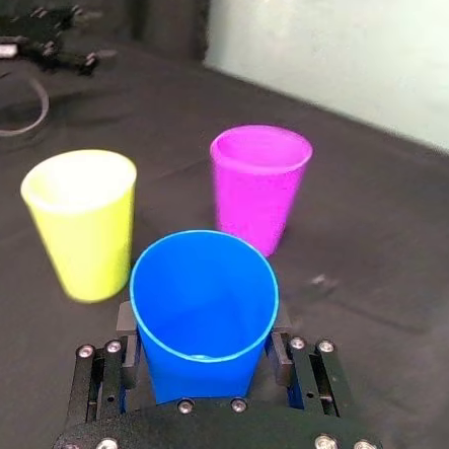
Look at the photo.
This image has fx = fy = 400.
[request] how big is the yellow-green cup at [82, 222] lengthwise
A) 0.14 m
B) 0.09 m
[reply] B
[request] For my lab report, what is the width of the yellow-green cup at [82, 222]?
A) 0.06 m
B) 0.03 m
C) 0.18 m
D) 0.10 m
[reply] A
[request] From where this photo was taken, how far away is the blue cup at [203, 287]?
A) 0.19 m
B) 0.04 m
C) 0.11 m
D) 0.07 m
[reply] A
